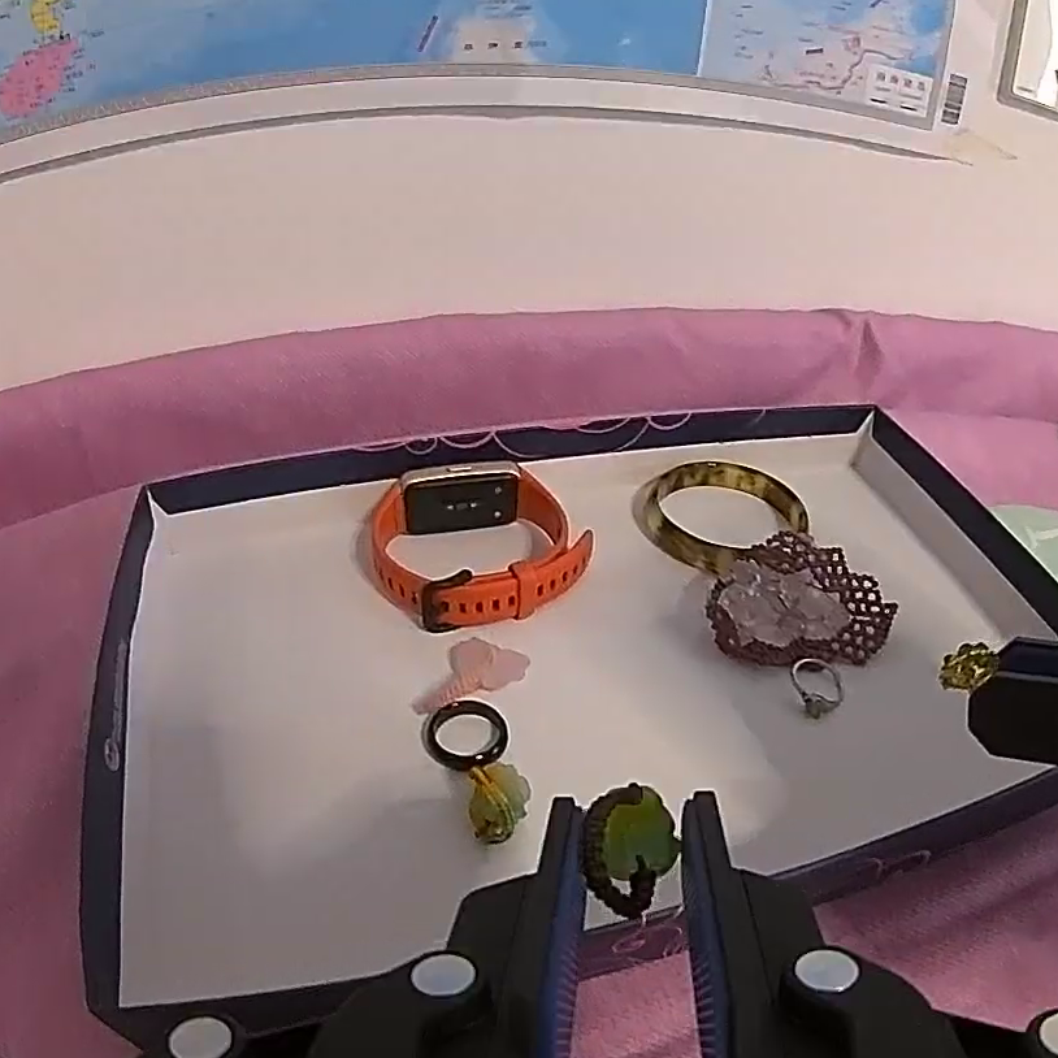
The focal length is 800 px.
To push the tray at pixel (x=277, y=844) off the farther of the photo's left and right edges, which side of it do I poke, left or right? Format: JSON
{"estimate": "left"}
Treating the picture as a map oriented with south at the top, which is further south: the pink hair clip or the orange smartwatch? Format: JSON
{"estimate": "the orange smartwatch"}
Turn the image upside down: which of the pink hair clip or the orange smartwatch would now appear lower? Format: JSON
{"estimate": "the orange smartwatch"}
